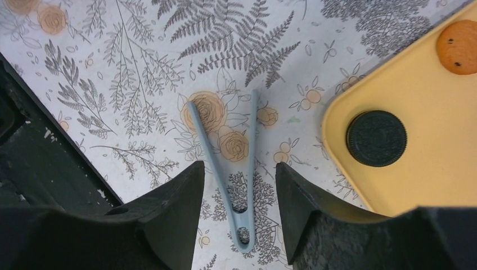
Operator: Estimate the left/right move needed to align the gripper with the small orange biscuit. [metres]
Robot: right by 0.175
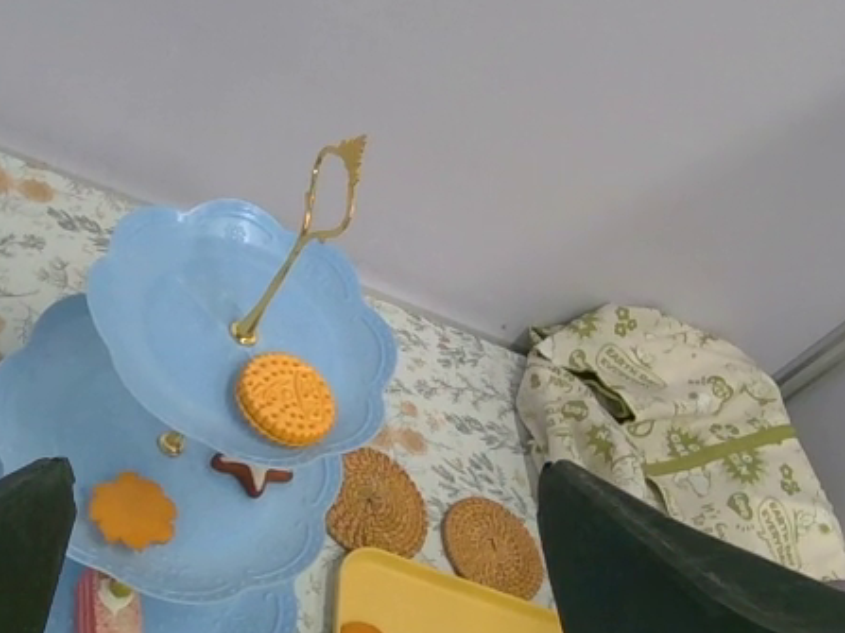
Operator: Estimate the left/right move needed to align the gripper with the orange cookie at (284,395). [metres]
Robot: left by 0.014
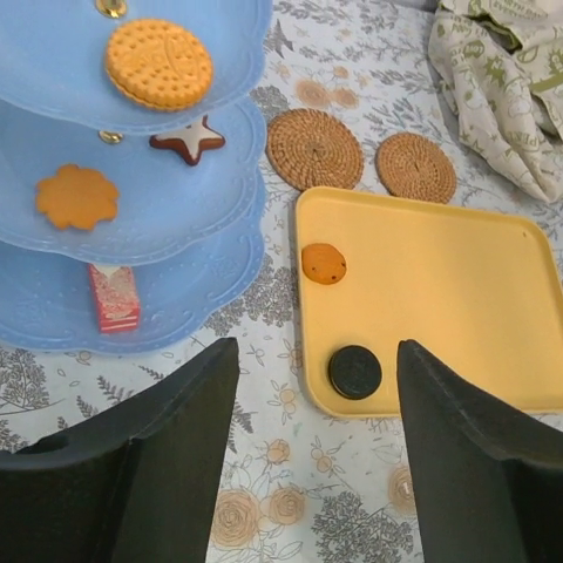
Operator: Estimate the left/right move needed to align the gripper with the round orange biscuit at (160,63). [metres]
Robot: left by 0.074
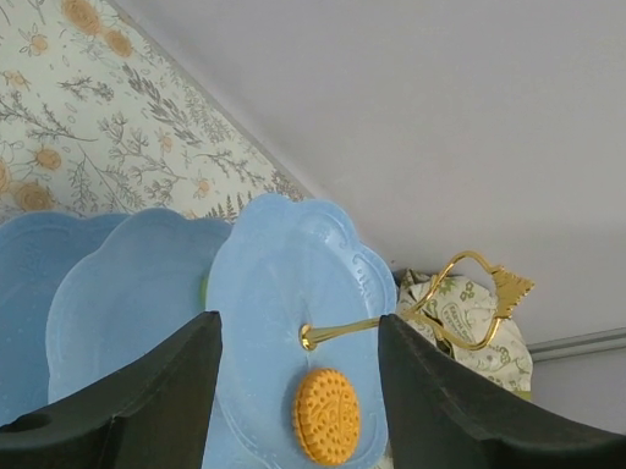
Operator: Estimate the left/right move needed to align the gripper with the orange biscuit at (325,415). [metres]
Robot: right by 0.011
